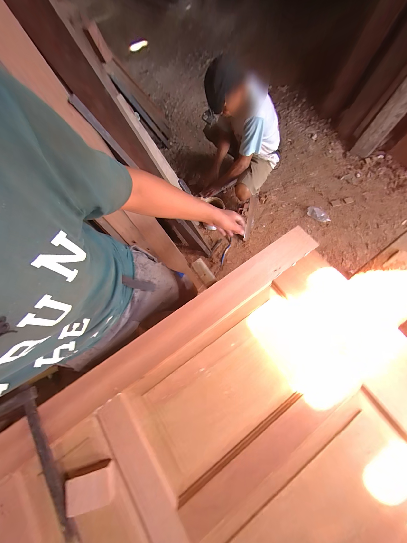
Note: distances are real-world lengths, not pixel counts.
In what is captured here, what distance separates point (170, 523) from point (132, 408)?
0.246 meters

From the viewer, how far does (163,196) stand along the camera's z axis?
0.429 metres

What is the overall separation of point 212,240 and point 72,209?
52.08 inches

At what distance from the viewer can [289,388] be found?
50.9cm

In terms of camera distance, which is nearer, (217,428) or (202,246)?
(217,428)

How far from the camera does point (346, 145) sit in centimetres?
167.7

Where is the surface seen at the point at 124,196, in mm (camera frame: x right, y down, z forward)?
(-140, -131, 334)

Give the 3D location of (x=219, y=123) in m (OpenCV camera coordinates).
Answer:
(0.105, -0.992, 1.272)

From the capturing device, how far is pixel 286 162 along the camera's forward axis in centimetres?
173.4

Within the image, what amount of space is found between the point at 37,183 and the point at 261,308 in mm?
547

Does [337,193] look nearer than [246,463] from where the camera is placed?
No

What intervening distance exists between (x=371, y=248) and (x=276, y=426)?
1.514 meters

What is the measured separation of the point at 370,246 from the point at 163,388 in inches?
66.51

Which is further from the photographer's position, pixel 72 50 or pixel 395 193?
pixel 395 193

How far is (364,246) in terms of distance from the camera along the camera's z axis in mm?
1416

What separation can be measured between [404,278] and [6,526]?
1250 mm

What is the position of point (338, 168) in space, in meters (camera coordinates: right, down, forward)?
(1.184, -0.903, 1.663)

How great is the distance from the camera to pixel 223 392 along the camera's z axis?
504 millimetres

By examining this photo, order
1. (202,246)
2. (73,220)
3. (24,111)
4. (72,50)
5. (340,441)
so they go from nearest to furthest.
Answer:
1. (24,111)
2. (73,220)
3. (340,441)
4. (72,50)
5. (202,246)

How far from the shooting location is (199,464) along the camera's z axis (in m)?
0.459

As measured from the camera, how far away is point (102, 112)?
0.728 meters

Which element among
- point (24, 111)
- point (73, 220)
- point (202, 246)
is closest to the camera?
point (24, 111)

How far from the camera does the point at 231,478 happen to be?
446 mm
